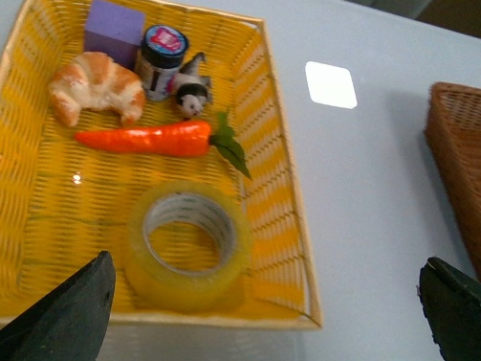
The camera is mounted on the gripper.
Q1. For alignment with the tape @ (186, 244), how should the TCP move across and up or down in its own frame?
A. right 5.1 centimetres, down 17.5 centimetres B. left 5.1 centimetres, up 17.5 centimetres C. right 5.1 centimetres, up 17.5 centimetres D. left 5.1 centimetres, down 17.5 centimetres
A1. D

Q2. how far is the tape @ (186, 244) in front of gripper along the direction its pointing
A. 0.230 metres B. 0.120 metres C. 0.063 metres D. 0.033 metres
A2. A

